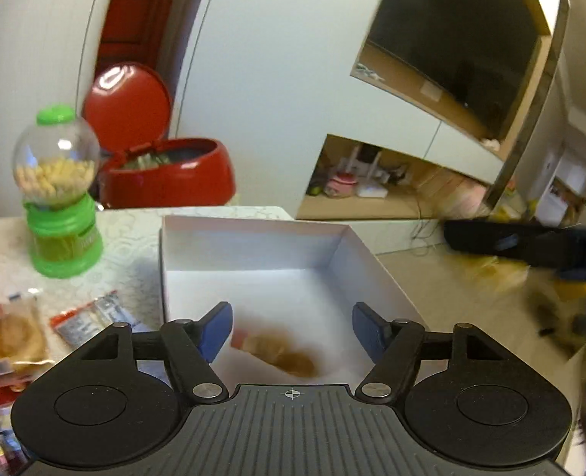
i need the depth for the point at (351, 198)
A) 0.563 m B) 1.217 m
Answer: B) 1.217 m
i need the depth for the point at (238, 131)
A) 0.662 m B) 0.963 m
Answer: A) 0.662 m
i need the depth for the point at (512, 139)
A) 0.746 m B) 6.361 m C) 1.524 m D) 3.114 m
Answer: C) 1.524 m
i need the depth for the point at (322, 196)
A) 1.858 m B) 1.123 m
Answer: B) 1.123 m
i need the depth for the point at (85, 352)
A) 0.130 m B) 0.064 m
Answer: B) 0.064 m
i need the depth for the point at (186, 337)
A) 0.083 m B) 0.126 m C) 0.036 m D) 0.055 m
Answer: A) 0.083 m
